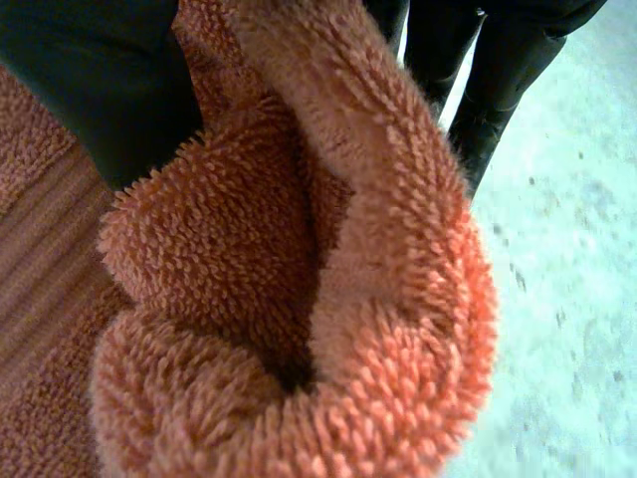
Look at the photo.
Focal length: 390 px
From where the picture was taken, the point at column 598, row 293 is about 0.56 meters away.
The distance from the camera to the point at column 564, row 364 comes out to 0.51 meters.
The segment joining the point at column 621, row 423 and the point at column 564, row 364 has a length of 0.09 meters.
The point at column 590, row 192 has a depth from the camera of 0.63 meters.
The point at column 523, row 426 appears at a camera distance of 0.47 meters.
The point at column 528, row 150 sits 0.65 meters from the camera.
